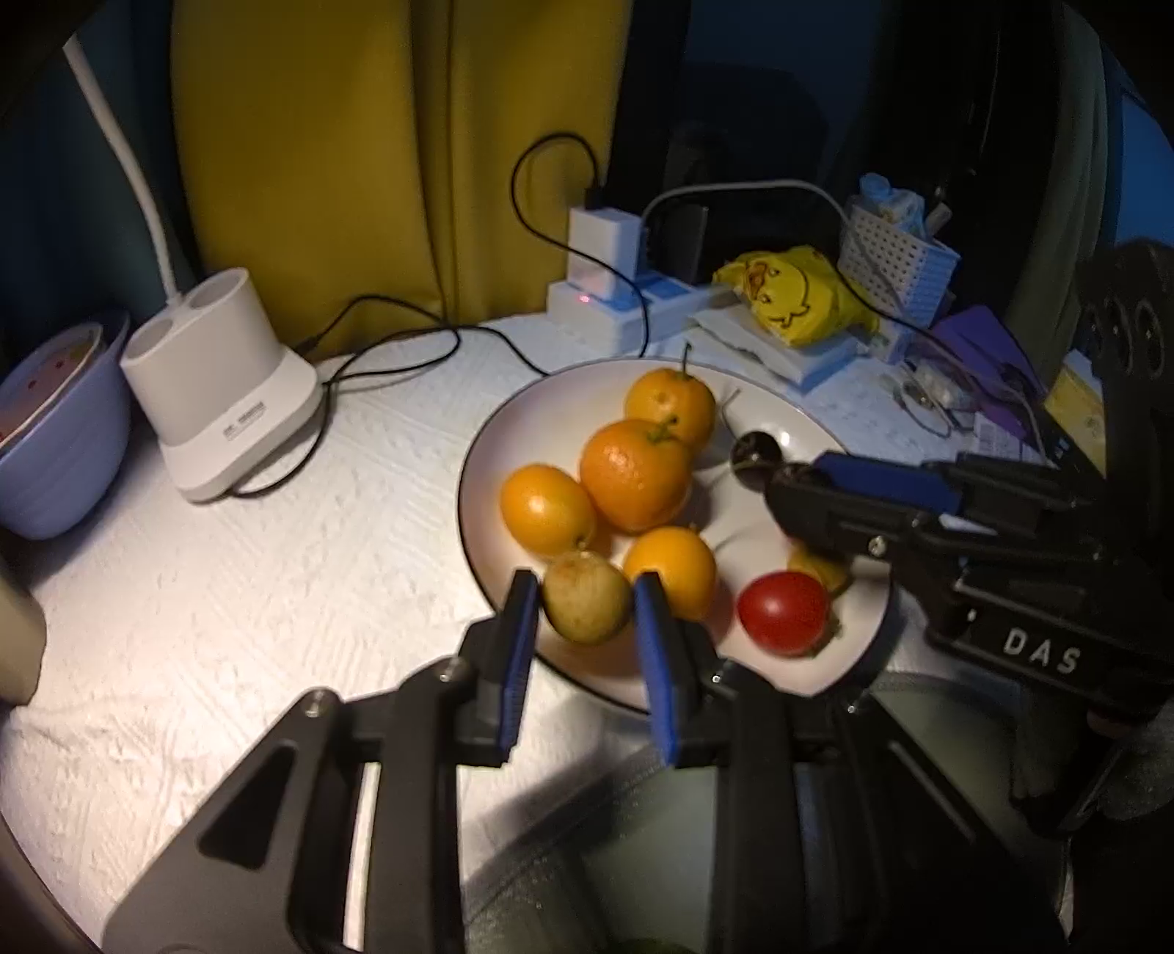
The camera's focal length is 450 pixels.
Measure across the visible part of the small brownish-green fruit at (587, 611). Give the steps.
Real size ≈ 2.6 cm
Edges: (587, 550), (587, 645)
Size in pixels = 645 − 550 = 95 px
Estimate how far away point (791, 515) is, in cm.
13.1
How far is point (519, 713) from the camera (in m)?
0.079
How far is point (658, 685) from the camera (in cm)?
7.9
